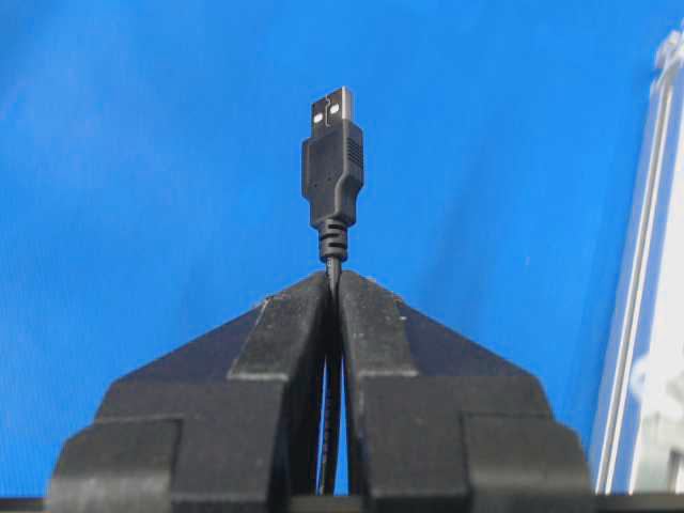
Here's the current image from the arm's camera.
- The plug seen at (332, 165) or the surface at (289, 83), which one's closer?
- The plug seen at (332, 165).
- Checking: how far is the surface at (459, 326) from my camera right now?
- 9.3 inches.
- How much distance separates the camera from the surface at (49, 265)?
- 9.1 inches.
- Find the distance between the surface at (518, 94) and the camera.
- 11.1 inches.
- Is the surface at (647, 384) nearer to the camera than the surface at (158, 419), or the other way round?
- The surface at (158, 419).
